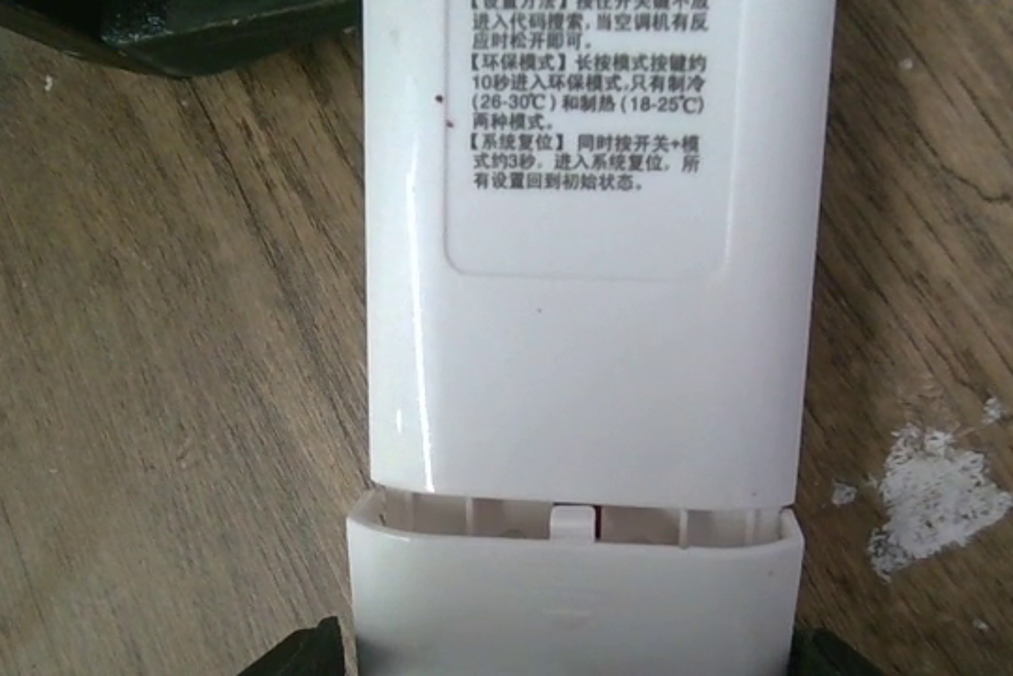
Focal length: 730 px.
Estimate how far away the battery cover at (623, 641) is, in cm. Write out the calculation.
Physical size ≈ 5.3 cm
Edges: (357, 630), (787, 649)
Apparent size = √((787 - 357)² + (649 - 630)²) = 430 px
Depth = focal length · physical size / apparent size = 730 · 5.3 / 430 = 9.0 cm
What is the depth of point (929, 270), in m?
0.098
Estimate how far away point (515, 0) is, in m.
0.078
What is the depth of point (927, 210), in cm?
9.8
